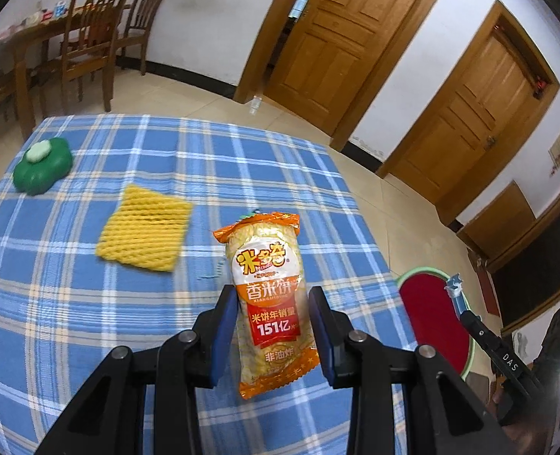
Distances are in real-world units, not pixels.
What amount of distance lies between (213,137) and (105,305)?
281mm

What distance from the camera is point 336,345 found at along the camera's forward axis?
7.2 centimetres

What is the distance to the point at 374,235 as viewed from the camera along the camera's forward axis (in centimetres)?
130.4

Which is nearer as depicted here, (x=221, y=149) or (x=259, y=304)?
(x=259, y=304)

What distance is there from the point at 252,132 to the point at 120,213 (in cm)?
27.0

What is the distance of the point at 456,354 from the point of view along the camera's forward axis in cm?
32.4

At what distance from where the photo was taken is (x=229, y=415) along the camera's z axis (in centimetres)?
13.4

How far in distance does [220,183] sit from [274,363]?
0.754 feet

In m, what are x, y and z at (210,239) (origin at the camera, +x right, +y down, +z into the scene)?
(-0.069, 0.012, 0.227)

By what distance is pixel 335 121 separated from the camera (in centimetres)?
183.0

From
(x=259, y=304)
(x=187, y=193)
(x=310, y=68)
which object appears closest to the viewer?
(x=259, y=304)

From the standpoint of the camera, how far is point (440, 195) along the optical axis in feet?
6.55

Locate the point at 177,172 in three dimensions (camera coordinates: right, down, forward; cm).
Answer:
(-12.5, -6.8, 26.5)

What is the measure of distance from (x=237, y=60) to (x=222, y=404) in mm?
1977

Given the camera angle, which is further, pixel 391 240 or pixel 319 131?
pixel 319 131

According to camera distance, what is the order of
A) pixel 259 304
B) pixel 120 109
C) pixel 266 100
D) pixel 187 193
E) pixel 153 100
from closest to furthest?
pixel 259 304
pixel 187 193
pixel 120 109
pixel 153 100
pixel 266 100

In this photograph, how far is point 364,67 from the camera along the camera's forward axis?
4.706 feet

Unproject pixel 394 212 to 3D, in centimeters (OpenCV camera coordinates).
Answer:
(84.3, -11.6, 158.5)

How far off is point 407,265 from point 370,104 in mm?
1148

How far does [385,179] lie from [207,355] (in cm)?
206.6

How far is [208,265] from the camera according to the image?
20.9cm

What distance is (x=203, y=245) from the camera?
21.9 cm

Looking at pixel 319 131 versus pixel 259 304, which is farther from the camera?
pixel 319 131
